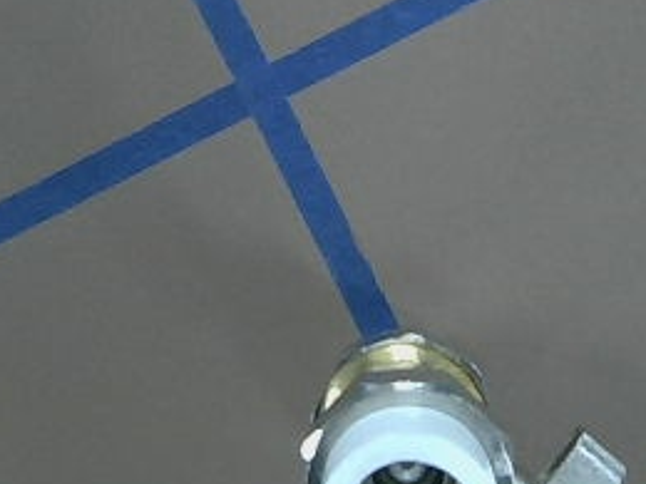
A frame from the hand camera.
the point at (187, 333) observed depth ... 303 mm
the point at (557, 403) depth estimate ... 298 mm
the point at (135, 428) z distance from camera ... 307 mm
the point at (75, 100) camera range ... 298 mm
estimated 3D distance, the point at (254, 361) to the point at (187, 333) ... 19 mm
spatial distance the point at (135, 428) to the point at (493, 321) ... 98 mm
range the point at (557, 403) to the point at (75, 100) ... 147 mm
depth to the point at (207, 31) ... 293 mm
